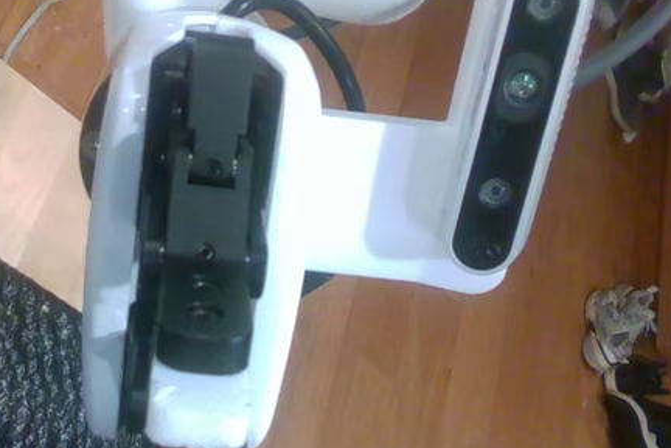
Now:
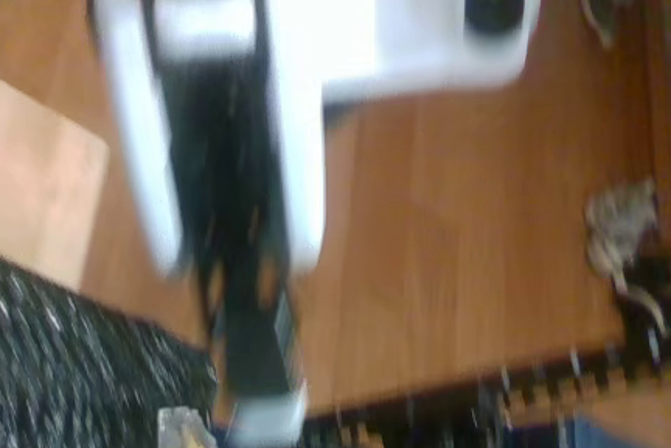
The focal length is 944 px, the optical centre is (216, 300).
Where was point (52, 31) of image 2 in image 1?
[95, 49]
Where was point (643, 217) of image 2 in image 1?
[642, 320]
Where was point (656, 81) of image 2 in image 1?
out of view
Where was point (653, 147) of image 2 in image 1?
[661, 254]
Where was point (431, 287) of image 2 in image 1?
[426, 358]
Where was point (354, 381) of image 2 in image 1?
[338, 442]
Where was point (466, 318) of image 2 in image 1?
[457, 395]
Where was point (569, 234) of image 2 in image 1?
[568, 327]
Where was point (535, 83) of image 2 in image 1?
[556, 173]
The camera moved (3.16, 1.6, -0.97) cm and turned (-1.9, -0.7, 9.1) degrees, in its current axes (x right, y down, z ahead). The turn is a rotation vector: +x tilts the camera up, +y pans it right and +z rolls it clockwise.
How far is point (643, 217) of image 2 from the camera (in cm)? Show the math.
Same point in image 1: (642, 320)
Lens distortion: small
Corrected for the turn = (642, 320) rotated by (1.9, 0.7, -9.1) degrees = (652, 220)
Parallax in x = 652 - 643 = 9 px, too small to triangulate
Estimated depth: about 338.8 cm
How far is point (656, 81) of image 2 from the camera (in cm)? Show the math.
Same point in image 1: out of view, so can't triangulate
Estimated depth: about 371.4 cm
